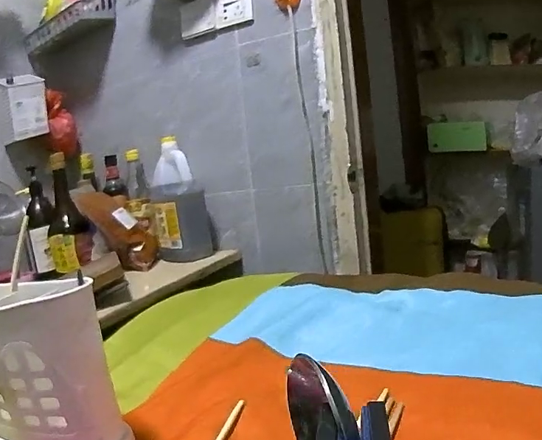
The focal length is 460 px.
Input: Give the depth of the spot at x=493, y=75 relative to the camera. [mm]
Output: About 1786 mm
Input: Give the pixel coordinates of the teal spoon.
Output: I don't see any teal spoon in this image.
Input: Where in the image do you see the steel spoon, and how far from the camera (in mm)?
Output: x=311, y=406, 119 mm
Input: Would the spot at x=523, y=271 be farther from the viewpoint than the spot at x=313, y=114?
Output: Yes
